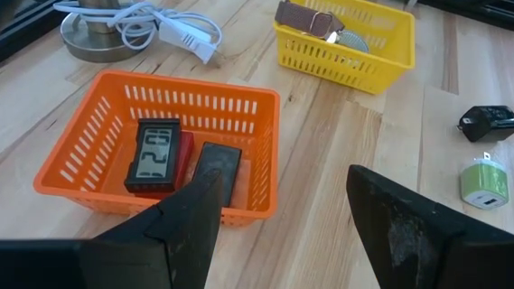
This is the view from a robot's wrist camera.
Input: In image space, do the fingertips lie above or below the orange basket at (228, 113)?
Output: below
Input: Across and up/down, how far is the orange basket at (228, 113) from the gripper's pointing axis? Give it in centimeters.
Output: 4.1 left, then 2.2 down
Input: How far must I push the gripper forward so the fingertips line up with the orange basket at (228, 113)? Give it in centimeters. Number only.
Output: 16.0
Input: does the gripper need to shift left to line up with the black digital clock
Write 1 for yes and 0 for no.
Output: 1
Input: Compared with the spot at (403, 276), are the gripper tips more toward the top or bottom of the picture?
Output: top
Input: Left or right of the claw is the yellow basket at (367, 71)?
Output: right
